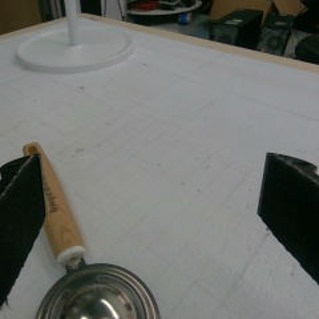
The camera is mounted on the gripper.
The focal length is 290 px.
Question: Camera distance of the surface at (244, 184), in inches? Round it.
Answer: 10 in

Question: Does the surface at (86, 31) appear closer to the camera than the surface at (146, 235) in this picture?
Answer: Nope

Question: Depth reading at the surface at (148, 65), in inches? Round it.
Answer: 18 in

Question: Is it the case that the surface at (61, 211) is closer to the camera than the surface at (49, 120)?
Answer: Yep

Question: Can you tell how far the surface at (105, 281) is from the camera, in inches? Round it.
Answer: 7 in

